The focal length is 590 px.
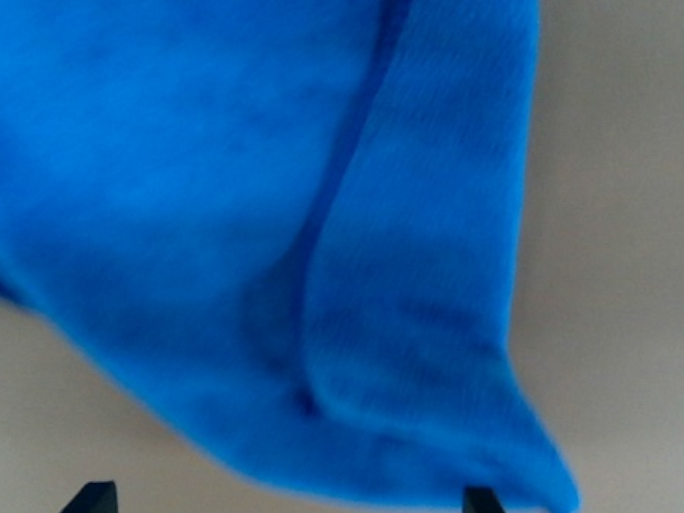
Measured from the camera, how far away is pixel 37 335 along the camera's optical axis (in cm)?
24.2

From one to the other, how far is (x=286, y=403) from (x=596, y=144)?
6.24 inches

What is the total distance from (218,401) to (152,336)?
0.041 m

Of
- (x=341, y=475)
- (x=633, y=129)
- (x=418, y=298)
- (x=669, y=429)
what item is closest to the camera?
(x=633, y=129)

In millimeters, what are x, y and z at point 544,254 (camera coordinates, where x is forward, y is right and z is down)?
(224, 77, 0)

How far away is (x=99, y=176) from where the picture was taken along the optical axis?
0.675ft

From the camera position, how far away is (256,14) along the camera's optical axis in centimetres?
18.1

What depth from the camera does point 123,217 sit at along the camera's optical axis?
0.213m

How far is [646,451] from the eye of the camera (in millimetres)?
278

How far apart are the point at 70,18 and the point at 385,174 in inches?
4.35

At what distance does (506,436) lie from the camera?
221 mm

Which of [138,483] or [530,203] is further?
[138,483]

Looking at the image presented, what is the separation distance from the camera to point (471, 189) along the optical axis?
207 millimetres

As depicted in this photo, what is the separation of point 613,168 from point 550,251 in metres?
0.037

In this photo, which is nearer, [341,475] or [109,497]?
[109,497]

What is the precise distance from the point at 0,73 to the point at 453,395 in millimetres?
194

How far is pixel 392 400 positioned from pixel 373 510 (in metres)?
0.109

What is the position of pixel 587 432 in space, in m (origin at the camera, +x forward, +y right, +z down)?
(0.271, 0.115, 0.083)

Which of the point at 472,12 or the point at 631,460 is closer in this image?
the point at 472,12

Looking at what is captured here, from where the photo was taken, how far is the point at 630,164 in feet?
0.677

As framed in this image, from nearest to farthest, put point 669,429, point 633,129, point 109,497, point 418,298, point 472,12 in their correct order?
point 109,497
point 472,12
point 633,129
point 418,298
point 669,429

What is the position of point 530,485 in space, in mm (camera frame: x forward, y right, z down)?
(225, 74, 90)

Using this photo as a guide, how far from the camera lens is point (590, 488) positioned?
11.50 inches
